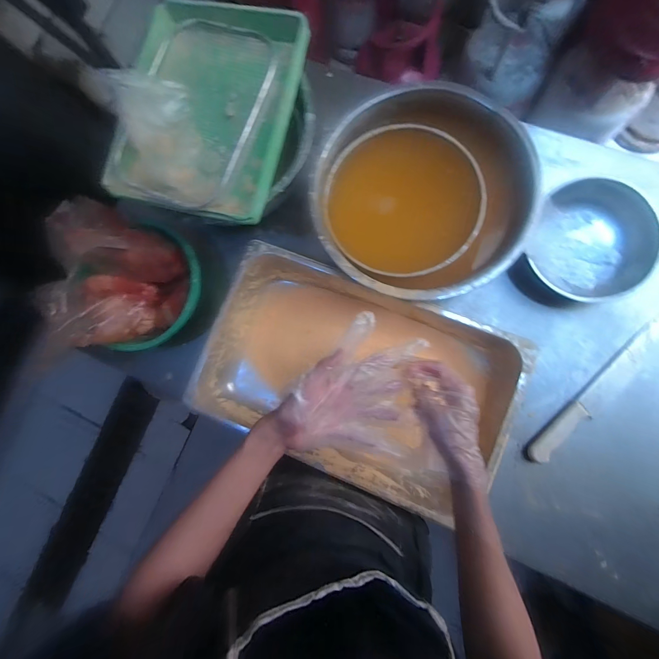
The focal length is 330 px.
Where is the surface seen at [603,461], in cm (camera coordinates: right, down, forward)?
(49.4, 23.7, 60.0)

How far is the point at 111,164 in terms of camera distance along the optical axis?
566 millimetres

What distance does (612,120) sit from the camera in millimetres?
1143

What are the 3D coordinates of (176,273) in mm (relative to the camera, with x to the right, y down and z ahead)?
(-306, -112, 668)

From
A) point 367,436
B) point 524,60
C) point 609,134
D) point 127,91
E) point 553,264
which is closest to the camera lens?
point 367,436

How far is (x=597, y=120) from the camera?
3.731 ft

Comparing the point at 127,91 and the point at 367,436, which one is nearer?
the point at 367,436

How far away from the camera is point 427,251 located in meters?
0.61

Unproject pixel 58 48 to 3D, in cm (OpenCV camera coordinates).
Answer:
(-124.0, -129.0, 152.8)

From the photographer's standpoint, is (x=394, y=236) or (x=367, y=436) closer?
(x=367, y=436)

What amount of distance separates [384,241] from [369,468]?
0.42 metres

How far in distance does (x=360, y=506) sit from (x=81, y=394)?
6.401 ft

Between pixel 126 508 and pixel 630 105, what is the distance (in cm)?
266.3

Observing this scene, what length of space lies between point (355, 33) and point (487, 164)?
1.33 m

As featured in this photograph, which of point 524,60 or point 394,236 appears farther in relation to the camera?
point 524,60

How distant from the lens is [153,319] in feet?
2.17

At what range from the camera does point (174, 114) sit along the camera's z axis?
0.58 m

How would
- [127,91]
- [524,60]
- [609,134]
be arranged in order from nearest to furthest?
[127,91]
[524,60]
[609,134]

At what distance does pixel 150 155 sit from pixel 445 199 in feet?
1.66

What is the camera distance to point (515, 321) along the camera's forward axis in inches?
25.55

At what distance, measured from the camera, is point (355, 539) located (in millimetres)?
426

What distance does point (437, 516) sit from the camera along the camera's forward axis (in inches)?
21.27

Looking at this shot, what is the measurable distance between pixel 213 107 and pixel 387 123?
31.2 cm
